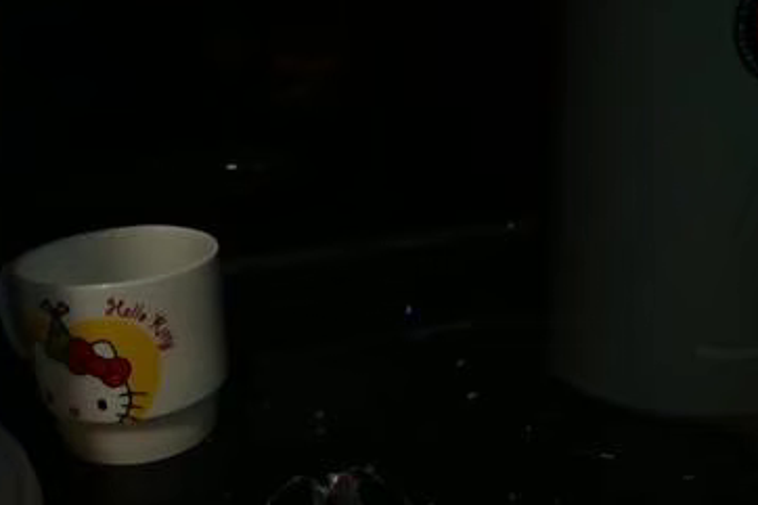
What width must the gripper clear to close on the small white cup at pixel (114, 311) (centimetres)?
8.1 cm
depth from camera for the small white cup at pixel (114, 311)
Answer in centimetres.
31.5 cm
